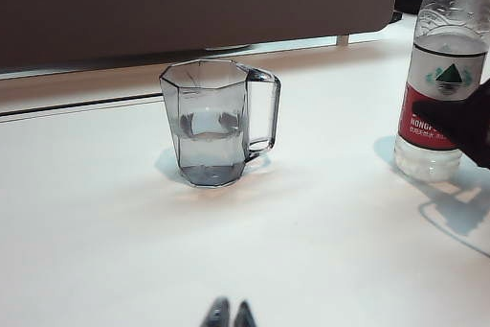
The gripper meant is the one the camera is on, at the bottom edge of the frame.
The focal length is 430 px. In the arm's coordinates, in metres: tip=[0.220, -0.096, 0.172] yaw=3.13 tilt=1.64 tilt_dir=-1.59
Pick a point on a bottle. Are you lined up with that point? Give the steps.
Bottle: at (455, 23)
Spot straight below the gripper: below the image
Gap right in the image ≈ 0.158 m
Gap up in the image ≈ 0.302 m
Image right, in the arm's axes = (cos(yaw), sin(yaw)) = (cos(3.13), sin(3.13)) = (-1.000, 0.012)
Image up, in the arm's axes = (-sin(yaw), cos(yaw)) = (-0.012, -1.000)
Move = gap right × image right + gap up × image up = 0.158 × (-1.000, 0.012) + 0.302 × (-0.012, -1.000) = (-0.162, -0.300) m
New position = tip + move = (0.220, -0.096) + (-0.162, -0.300) = (0.058, -0.396) m
Distance to move = √((-0.162)² + (-0.300)²) = 0.341 m
Lined up (within 0.02 m)? 0.341 ≥ 0.02, so no
